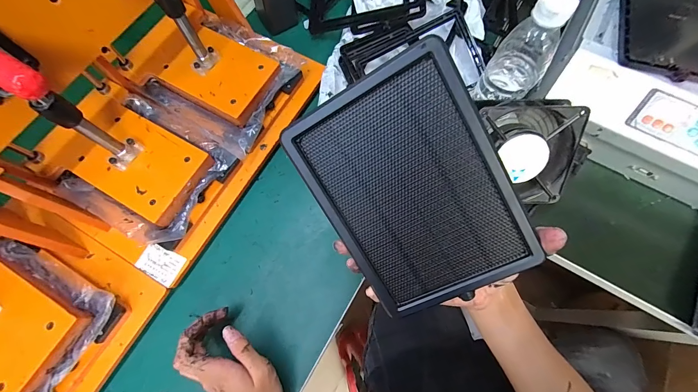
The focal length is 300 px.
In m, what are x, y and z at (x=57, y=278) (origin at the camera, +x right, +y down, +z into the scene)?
(-0.334, 0.094, 0.350)

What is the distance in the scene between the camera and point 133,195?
0.360 meters

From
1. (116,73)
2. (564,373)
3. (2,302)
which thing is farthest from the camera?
(116,73)

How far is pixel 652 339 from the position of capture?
62.2 cm

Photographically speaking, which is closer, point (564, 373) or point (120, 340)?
point (564, 373)

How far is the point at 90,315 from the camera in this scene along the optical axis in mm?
338

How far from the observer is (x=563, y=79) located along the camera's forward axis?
1.175 ft

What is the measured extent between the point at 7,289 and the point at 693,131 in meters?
0.768

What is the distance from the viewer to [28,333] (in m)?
0.339

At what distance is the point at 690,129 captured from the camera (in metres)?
0.330

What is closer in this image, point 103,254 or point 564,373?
point 564,373

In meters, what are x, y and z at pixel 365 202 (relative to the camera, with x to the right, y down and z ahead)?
(0.012, 0.005, 0.218)

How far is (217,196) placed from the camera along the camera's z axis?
1.324ft

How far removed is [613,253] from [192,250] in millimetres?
541

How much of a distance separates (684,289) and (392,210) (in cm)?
42.6

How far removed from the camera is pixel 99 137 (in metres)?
0.329

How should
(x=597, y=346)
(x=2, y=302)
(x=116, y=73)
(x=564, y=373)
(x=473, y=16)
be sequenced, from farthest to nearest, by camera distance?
(x=597, y=346)
(x=473, y=16)
(x=116, y=73)
(x=2, y=302)
(x=564, y=373)

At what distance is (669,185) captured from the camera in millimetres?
393

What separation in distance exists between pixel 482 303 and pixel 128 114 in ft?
1.520

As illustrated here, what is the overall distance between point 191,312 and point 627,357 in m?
0.765

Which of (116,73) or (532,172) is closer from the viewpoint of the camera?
(532,172)

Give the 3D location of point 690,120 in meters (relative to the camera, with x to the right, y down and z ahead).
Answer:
(0.366, -0.081, 0.327)

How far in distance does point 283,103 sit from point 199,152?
0.138 m
